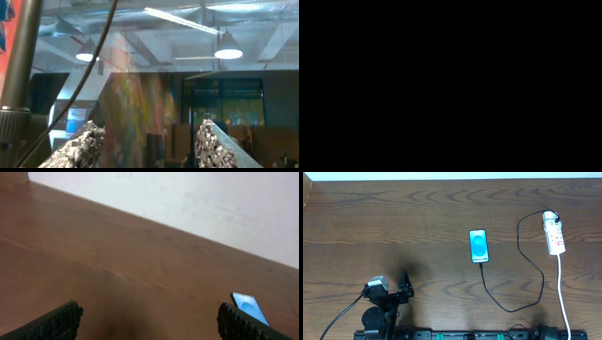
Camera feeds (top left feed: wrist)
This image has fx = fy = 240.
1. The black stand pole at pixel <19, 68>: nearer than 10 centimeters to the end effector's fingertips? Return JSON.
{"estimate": false}
